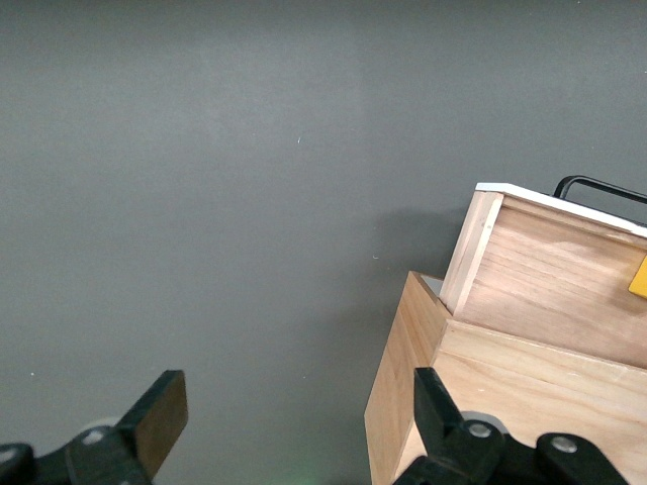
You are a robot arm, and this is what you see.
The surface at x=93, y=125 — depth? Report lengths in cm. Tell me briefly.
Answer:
The estimated depth of the surface at x=93, y=125 from the camera is 56.7 centimeters.
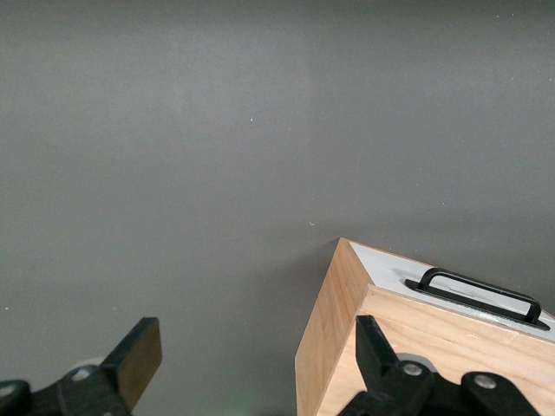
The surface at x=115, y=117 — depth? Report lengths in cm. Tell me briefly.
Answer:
The estimated depth of the surface at x=115, y=117 from the camera is 56.0 centimeters.
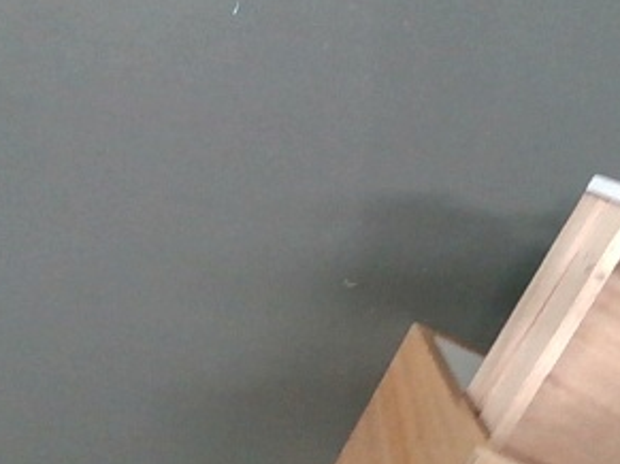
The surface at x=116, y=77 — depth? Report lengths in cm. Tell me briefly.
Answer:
The estimated depth of the surface at x=116, y=77 from the camera is 56.9 centimeters.
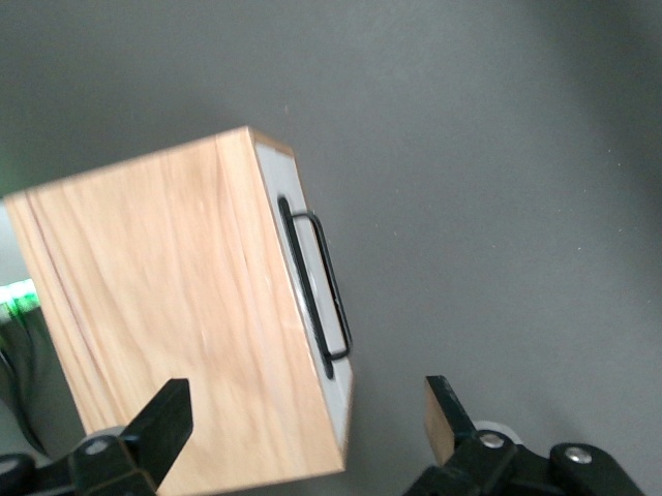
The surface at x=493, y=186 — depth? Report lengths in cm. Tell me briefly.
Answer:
The estimated depth of the surface at x=493, y=186 from the camera is 55.0 centimeters.
